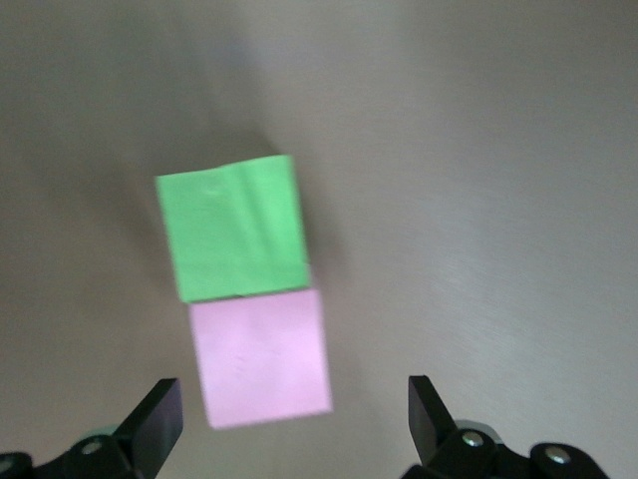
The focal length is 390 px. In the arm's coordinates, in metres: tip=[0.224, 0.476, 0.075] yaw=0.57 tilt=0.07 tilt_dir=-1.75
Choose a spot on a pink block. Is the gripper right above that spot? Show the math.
Pink block: at (260, 348)
Spot straight below the gripper: (300, 357)
Error right in the picture: about -0.019 m
Error up in the picture: about 0.005 m
Picture right, in the arm's axes = (cos(yaw), sin(yaw)) = (cos(0.57), sin(0.57)) = (0.842, 0.540)
Picture up, in the arm's axes = (-sin(yaw), cos(yaw)) = (-0.540, 0.842)
Move = error right * picture right + error up * picture up = -0.019 * (0.842, 0.540) + 0.005 * (-0.540, 0.842) = (-0.019, -0.006) m
Goal = tip + move = (0.224, 0.476) + (-0.019, -0.006) = (0.205, 0.470) m
Distance to move = sqrt((-0.019)^2 + (-0.006)^2) = 0.01992 m
Lined up (within 0.02 m)? 0.01992 < 0.02, so yes
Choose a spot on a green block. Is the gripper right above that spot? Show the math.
Green block: at (231, 215)
Spot straight below the gripper: (300, 357)
Error right in the picture: about -0.029 m
Error up in the picture: about 0.070 m
Picture right, in the arm's axes = (cos(yaw), sin(yaw)) = (cos(0.57), sin(0.57)) = (0.842, 0.540)
Picture up, in the arm's axes = (-sin(yaw), cos(yaw)) = (-0.540, 0.842)
Move = error right * picture right + error up * picture up = -0.029 * (0.842, 0.540) + 0.070 * (-0.540, 0.842) = (-0.062, 0.043) m
Goal = tip + move = (0.224, 0.476) + (-0.062, 0.043) = (0.162, 0.519) m
Distance to move = sqrt((-0.062)^2 + 0.043^2) = 0.075 m
Lined up (within 0.02 m)? 0.075 >= 0.02, so no
